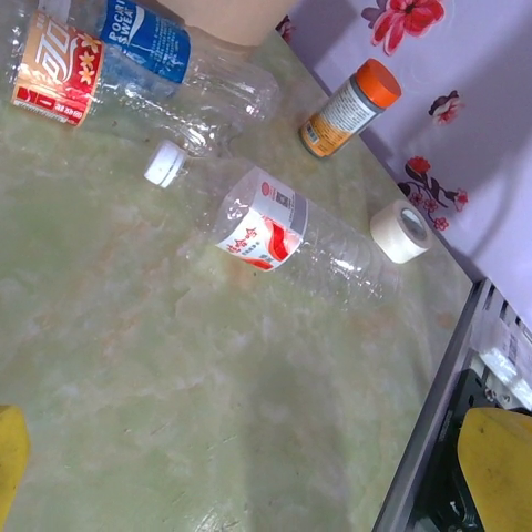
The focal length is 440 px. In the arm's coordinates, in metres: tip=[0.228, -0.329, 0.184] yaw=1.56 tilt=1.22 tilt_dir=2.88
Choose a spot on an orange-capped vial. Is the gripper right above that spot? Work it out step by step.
Orange-capped vial: at (371, 89)
Spot straight below the gripper: (47, 494)
Offset right in the picture ≈ 0.194 m
Offset up in the picture ≈ 0.375 m
Picture right, in the arm's axes = (cos(yaw), sin(yaw)) = (cos(1.56), sin(1.56)) = (0.011, 1.000)
Picture up, in the arm's axes = (-sin(yaw), cos(yaw)) = (-1.000, 0.011)
Move = offset right × picture right + offset up × picture up = 0.194 × (0.011, 1.000) + 0.375 × (-1.000, 0.011) = (-0.373, 0.198) m
Target = tip + move = (0.228, -0.329) + (-0.373, 0.198) = (-0.145, -0.131) m
Distance to move = √((-0.373)² + 0.198²) = 0.422 m
Lined up (within 0.02 m)? 0.422 ≥ 0.02, so no
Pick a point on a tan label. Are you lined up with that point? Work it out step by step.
Tan label: at (61, 67)
Spot straight below the gripper: (47, 494)
Offset right in the picture ≈ -0.067 m (measured in the arm's xy plane; from this camera angle, the point appears right of the landing spot)
Offset up in the picture ≈ 0.222 m
Picture right, in the arm's axes = (cos(yaw), sin(yaw)) = (cos(1.56), sin(1.56)) = (0.011, 1.000)
Picture up, in the arm's axes = (-sin(yaw), cos(yaw)) = (-1.000, 0.011)
Move = offset right × picture right + offset up × picture up = -0.067 × (0.011, 1.000) + 0.222 × (-1.000, 0.011) = (-0.223, -0.065) m
Target = tip + move = (0.228, -0.329) + (-0.223, -0.065) = (0.005, -0.394) m
Distance to move = √((-0.223)² + (-0.065)²) = 0.232 m
Lined up (within 0.02 m)? 0.232 ≥ 0.02, so no
